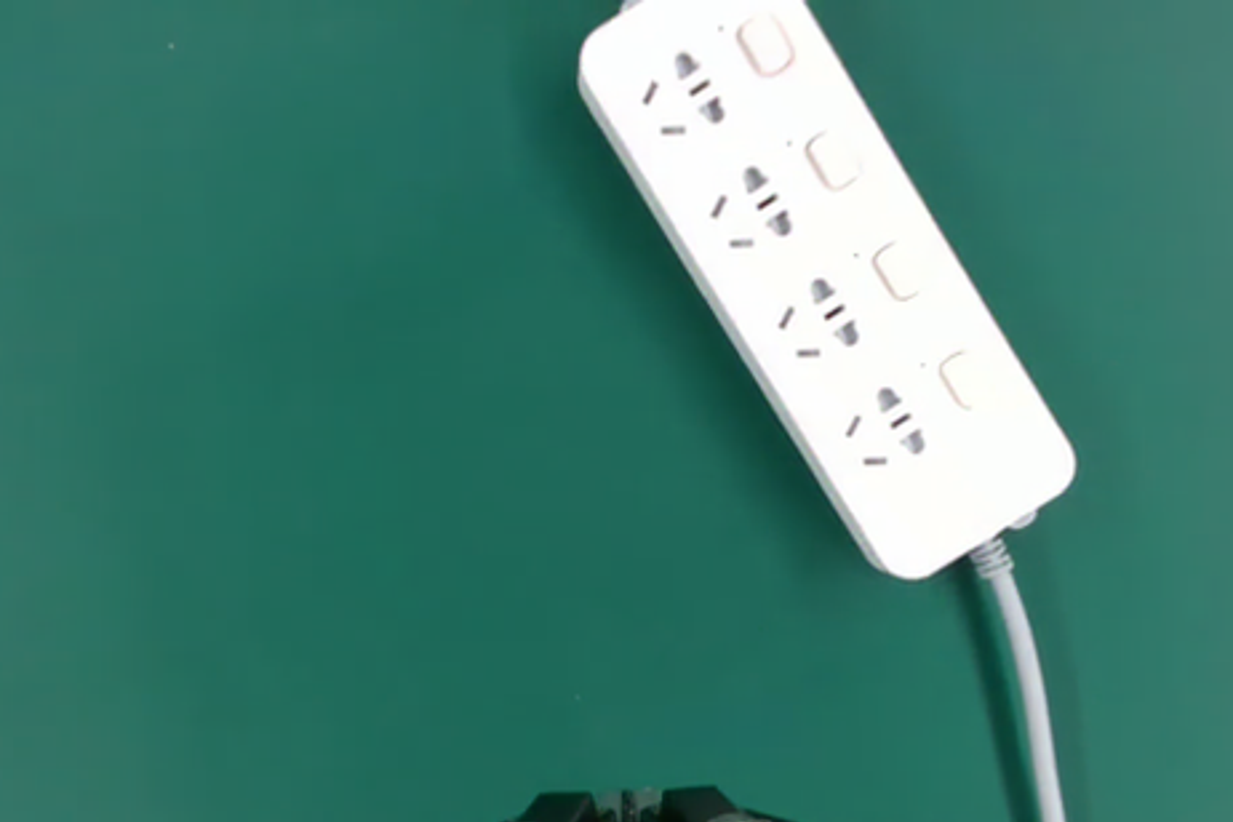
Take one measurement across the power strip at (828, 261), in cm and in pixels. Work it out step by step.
Physical size ≈ 7.6 cm
Edge pixels: (723, 326), (921, 205)
Apparent size = √((921 − 723)² + (326 − 205)²) = 232 px
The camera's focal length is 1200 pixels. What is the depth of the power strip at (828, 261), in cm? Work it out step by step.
Distance from the camera = focal length × physical size / apparent size = 1200 × 7.6 / 232 = 39.3 cm
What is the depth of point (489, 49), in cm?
41.6
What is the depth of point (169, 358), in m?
0.42
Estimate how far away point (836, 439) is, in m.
0.40
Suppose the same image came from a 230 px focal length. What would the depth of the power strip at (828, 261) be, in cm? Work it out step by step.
Distance from the camera = focal length × physical size / apparent size = 230 × 7.6 / 232 = 7.5 cm
